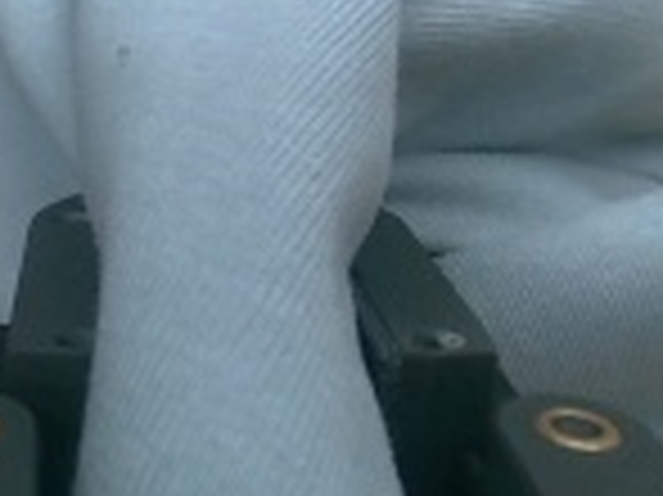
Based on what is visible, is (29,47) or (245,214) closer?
(245,214)

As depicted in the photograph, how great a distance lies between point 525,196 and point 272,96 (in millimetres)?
44

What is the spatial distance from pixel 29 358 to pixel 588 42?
0.067 metres

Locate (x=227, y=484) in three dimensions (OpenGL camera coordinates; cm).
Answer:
(-0.7, -1.6, -6.8)

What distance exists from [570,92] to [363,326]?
0.044m

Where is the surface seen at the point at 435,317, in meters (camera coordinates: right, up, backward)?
(0.008, -0.006, -0.084)

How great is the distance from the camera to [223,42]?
8.6cm

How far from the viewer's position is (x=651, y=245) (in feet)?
0.378

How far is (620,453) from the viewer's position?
7.5 cm

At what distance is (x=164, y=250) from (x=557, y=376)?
56mm

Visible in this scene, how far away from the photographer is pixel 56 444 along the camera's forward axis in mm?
75

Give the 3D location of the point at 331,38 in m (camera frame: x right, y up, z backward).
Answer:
(0.000, 0.018, -0.087)

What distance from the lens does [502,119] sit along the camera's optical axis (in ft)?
0.378

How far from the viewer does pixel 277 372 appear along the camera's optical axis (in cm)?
7.2

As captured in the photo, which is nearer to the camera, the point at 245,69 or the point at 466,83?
the point at 245,69

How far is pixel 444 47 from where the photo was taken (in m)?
0.100

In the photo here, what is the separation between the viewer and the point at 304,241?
7.8 centimetres

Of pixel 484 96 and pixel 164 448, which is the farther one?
pixel 484 96

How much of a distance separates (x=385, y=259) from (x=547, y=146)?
0.126 feet

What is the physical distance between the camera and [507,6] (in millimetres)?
102

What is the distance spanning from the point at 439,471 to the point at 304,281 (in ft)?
0.064
